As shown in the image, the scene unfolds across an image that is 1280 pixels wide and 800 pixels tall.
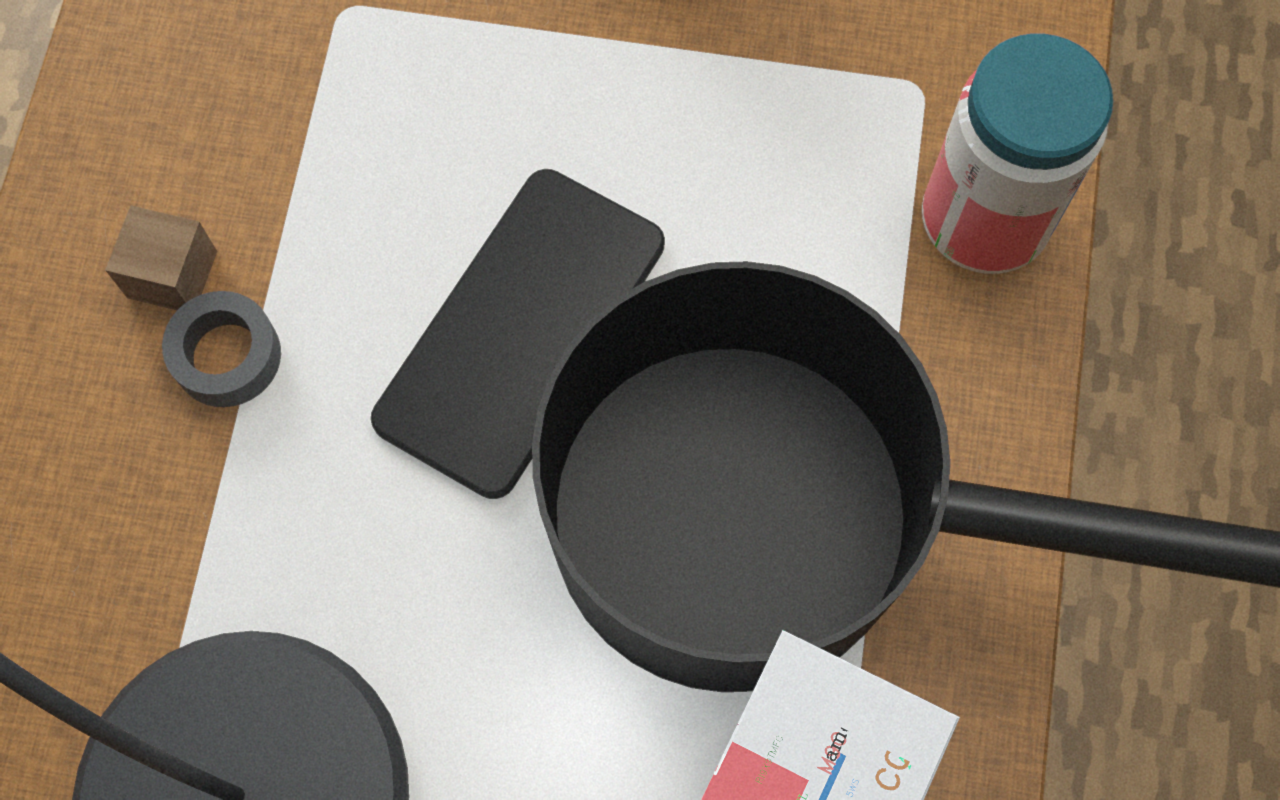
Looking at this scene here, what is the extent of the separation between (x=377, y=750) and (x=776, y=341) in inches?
10.09

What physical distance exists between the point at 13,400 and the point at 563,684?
0.967 ft

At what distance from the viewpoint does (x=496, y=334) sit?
0.77 m

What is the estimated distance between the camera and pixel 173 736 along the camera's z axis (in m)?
0.70

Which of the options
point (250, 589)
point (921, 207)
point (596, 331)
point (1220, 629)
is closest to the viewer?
point (596, 331)

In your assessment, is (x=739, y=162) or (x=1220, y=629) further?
(x=1220, y=629)

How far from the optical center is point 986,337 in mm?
781

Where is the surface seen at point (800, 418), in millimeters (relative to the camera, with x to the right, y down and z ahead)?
(75, 9, 763)

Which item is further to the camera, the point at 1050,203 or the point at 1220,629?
the point at 1220,629

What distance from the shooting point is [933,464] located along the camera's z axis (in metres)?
0.68

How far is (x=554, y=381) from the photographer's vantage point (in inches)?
26.47

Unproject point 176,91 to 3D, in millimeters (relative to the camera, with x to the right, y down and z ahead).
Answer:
(-235, -156, 825)

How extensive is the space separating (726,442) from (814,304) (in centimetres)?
8.9

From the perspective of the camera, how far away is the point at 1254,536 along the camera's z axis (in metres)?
0.63

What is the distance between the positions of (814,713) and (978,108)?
11.68 inches

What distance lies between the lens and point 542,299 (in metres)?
0.78

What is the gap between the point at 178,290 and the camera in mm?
759

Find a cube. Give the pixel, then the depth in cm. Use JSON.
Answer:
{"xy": [161, 258], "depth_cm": 75.8}
